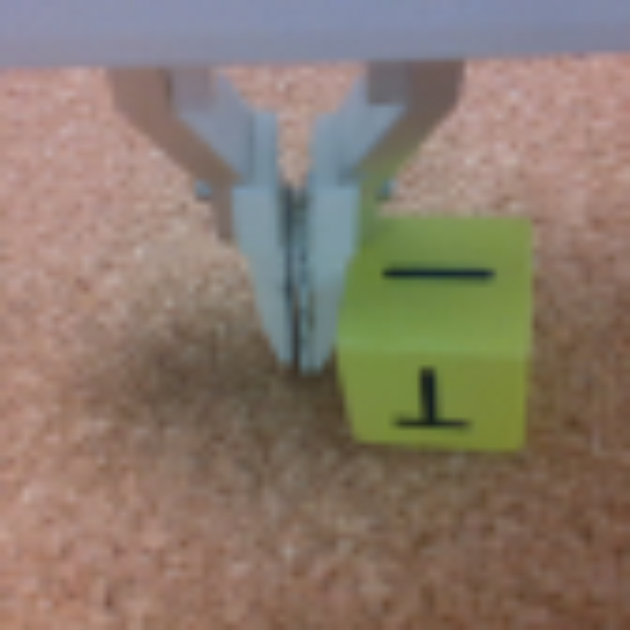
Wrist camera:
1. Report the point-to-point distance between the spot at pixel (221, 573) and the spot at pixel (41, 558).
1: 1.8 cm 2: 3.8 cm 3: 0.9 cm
2
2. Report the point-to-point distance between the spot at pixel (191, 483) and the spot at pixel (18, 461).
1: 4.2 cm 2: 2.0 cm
1
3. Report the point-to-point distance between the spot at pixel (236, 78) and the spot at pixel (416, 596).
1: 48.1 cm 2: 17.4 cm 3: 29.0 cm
2
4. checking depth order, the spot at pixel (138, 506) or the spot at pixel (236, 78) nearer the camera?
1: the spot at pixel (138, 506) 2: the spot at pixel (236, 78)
1
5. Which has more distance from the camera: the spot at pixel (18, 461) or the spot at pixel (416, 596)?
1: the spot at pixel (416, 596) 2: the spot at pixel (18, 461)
2
